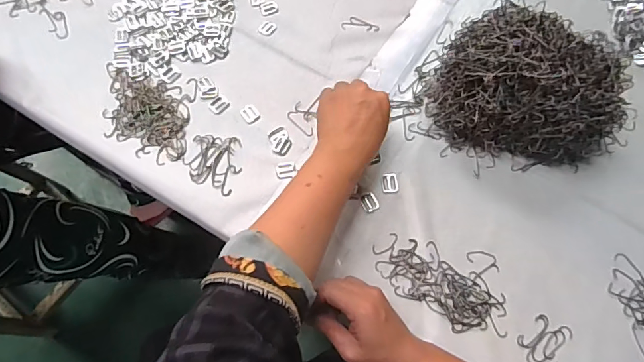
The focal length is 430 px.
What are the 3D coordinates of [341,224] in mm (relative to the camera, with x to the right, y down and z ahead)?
(22, 50, 496)

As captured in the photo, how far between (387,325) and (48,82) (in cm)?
50.4

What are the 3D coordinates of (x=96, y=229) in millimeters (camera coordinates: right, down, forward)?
(-344, 74, 664)

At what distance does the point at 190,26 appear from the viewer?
57.2 centimetres

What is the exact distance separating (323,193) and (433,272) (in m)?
0.169

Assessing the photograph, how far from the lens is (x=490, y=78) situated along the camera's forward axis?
1.562ft

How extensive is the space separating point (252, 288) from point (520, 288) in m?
0.311

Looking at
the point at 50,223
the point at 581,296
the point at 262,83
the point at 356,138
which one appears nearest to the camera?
the point at 356,138

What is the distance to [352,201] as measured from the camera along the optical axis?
0.501 metres

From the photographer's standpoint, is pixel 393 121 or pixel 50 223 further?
pixel 50 223

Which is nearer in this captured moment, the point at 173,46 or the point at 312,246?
the point at 312,246

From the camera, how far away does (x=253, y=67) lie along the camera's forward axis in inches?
22.02

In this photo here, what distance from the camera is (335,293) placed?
40.2 cm

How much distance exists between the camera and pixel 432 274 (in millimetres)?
474

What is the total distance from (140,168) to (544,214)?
0.474 metres

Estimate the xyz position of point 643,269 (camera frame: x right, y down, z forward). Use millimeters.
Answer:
(359, 99, 485)

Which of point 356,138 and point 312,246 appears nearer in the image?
point 312,246

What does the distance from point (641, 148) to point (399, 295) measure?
354 mm

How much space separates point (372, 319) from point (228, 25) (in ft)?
1.360

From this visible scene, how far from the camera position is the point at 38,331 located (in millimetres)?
1099

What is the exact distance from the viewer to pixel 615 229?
0.504m

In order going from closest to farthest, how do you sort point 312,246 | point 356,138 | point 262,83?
point 312,246 → point 356,138 → point 262,83

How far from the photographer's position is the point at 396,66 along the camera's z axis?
1.834 ft
